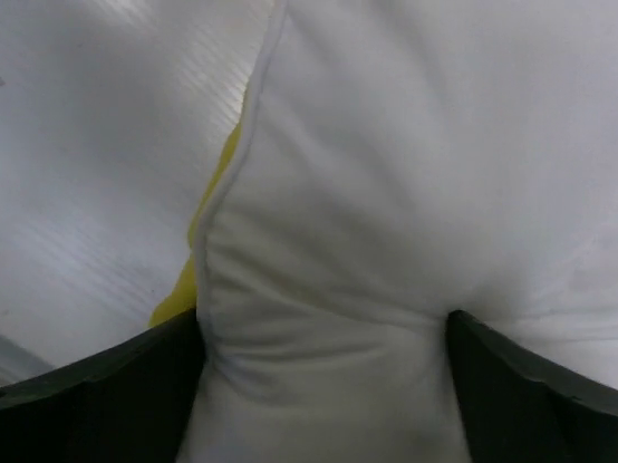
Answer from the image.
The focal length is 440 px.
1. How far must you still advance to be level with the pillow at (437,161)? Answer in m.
0.033 m
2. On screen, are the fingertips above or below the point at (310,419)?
above
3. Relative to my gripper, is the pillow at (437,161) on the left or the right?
right
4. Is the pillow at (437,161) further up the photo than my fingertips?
yes
